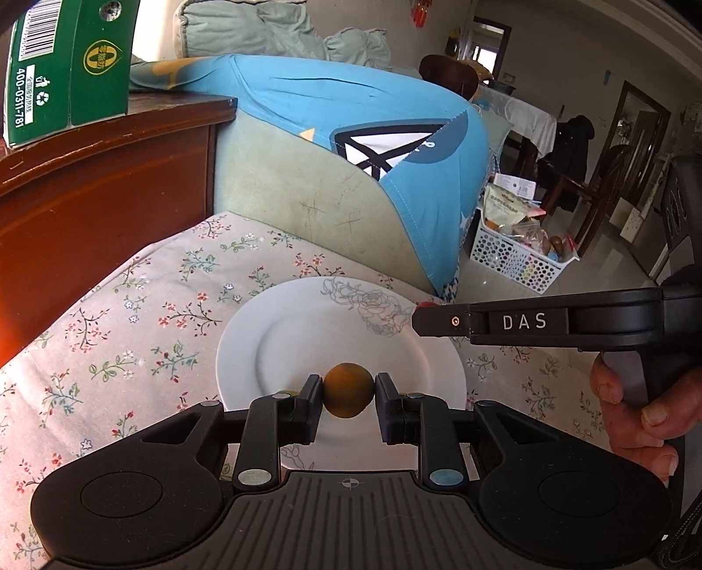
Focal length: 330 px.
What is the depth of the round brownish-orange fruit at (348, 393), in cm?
14.7
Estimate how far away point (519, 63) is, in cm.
303.7
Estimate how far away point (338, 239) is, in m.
0.374
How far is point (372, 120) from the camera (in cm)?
28.6
